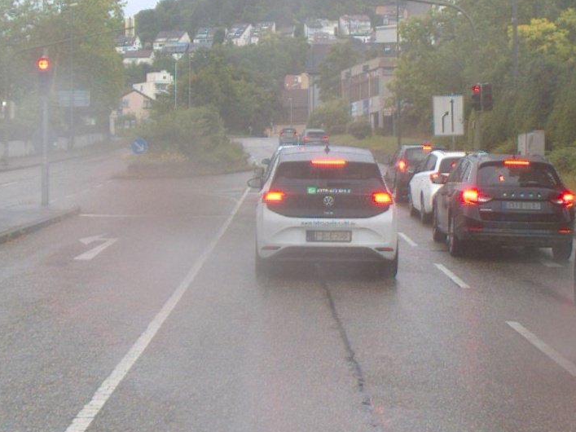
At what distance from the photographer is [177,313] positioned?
41.3ft

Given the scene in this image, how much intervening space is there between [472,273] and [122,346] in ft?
24.3

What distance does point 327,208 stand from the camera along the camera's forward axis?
15.5 m

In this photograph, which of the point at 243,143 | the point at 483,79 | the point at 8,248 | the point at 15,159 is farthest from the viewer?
the point at 15,159

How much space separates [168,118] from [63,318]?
39386mm

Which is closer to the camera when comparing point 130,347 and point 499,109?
point 130,347

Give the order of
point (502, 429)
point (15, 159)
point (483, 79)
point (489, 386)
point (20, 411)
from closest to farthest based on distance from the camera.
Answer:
1. point (502, 429)
2. point (20, 411)
3. point (489, 386)
4. point (483, 79)
5. point (15, 159)

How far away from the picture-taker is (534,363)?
32.0 feet

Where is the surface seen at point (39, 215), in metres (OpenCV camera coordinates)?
(-4.88, -0.01, 25.96)

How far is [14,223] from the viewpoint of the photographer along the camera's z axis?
23419 mm

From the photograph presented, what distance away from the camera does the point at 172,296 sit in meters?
14.1

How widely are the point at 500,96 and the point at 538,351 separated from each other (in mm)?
36906

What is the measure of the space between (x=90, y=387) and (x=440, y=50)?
5473 cm

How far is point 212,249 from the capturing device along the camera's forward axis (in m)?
20.1

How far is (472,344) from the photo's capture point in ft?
35.2

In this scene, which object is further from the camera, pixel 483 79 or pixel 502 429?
pixel 483 79

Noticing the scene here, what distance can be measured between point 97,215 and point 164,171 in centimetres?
2064

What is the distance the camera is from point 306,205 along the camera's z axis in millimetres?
15609

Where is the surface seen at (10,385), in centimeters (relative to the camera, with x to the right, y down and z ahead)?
(-183, 106, 877)

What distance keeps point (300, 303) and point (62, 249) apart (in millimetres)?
7357

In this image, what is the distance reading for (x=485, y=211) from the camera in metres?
18.7

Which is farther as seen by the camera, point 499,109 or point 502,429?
point 499,109

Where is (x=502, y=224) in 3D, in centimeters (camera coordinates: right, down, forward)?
(304, 11, 1862)
